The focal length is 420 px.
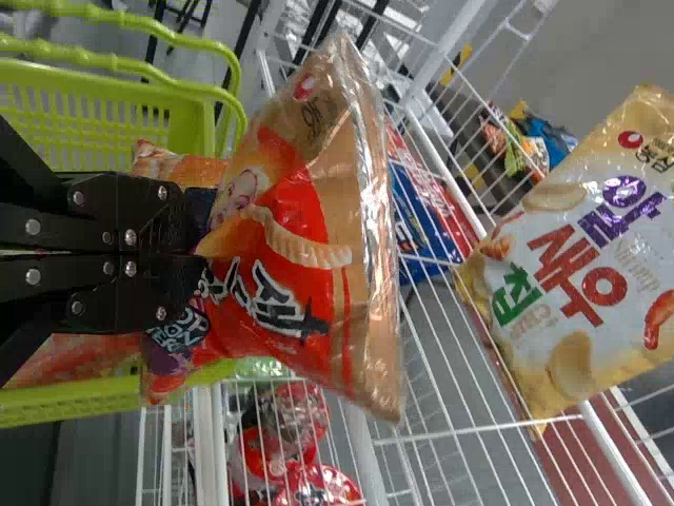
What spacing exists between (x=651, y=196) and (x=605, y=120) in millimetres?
83

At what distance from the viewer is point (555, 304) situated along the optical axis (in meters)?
0.319

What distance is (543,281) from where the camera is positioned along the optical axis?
327mm

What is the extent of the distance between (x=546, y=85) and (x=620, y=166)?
71.58 inches

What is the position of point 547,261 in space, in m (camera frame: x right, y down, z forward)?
(0.163, 0.009, 0.328)

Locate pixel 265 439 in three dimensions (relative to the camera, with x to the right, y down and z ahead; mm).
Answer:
(-105, 263, 574)

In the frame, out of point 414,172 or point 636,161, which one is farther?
point 414,172

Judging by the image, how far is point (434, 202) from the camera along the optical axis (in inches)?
20.71

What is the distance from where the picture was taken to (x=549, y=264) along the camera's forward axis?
1.070 ft

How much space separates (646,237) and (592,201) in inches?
1.81

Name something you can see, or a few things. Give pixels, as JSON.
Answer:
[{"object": "orange snack bag", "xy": [284, 242]}]

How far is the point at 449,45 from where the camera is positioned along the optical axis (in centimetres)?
59.9

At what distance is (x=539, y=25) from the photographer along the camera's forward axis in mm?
1762

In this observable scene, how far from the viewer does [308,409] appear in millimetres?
599

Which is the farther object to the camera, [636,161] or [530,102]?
[530,102]

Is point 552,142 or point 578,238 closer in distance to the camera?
point 578,238

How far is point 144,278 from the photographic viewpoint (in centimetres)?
13.1

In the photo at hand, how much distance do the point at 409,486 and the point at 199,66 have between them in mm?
2412
